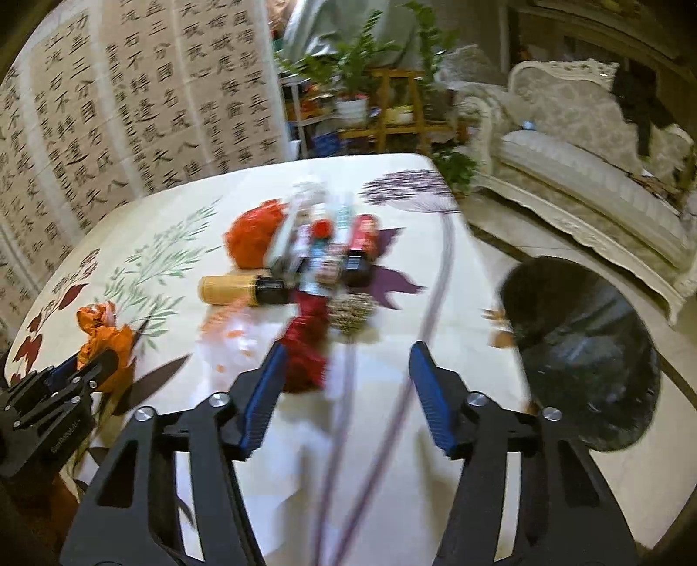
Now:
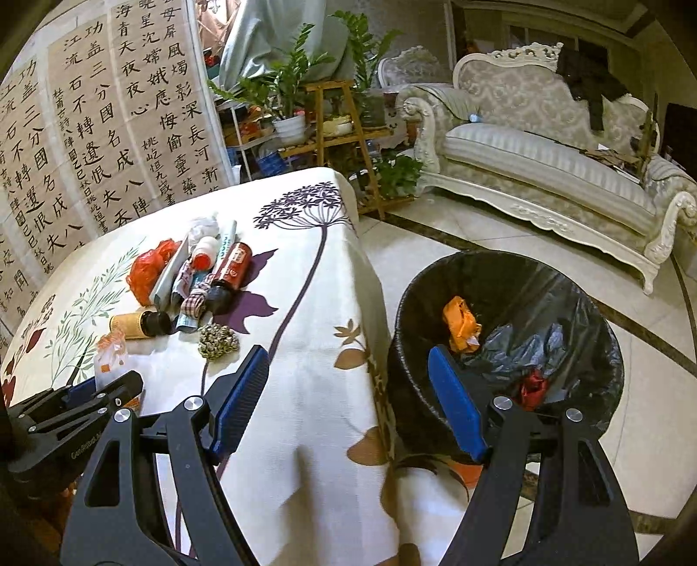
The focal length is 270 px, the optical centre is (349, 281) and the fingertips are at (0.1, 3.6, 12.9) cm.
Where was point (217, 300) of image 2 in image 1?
[356, 271]
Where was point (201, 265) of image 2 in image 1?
[319, 233]
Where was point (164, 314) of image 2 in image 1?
[281, 280]
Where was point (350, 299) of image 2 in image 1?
[490, 285]
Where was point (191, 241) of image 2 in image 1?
[298, 207]
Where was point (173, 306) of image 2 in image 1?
[291, 273]
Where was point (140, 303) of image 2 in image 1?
[237, 264]
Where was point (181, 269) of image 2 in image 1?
[299, 233]
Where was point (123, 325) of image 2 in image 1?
[224, 288]
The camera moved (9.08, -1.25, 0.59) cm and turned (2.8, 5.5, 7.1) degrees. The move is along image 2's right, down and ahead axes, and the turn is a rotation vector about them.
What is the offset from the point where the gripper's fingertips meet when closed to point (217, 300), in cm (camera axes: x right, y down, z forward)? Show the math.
Match in image 1: (356, 271)
Lens distortion: too large to triangulate
Estimated depth: about 19.5 cm
Right of the camera: about -10.5 cm
Down from the camera: about 1.5 cm
Offset = (right, down, depth) - fingertips = (-10.5, 1.5, 19.5) - (0.1, 3.6, 12.9) = (-10.6, -2.1, 6.6) cm
Between the fingers? no
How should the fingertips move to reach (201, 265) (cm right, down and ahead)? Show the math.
Match in image 1: (319, 233)
Lens distortion: too large to triangulate
Estimated depth: about 23.4 cm
Right of the camera: about -14.4 cm
Down from the camera: about -1.5 cm
Offset = (right, down, depth) - fingertips = (-14.4, -1.5, 23.4) - (0.1, 3.6, 12.9) = (-14.5, -5.1, 10.5) cm
Between the fingers? no
